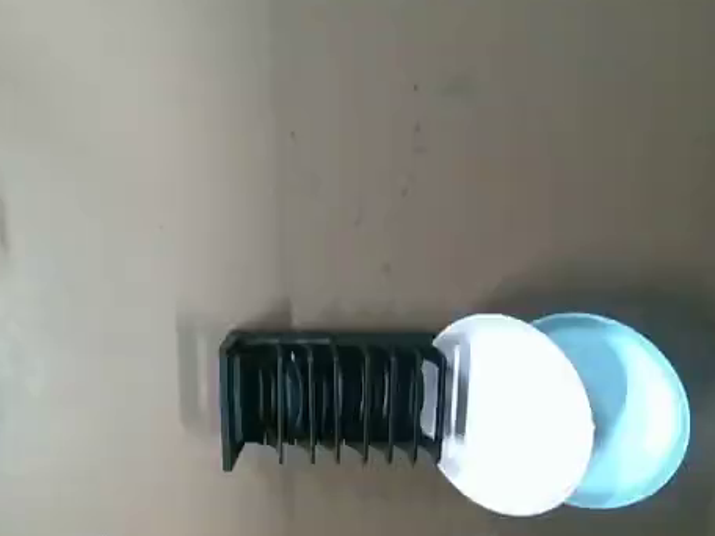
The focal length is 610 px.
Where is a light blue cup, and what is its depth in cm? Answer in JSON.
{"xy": [634, 387], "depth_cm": 55.1}
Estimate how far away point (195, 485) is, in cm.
65.9
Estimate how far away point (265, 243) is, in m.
0.603
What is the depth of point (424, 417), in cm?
60.7
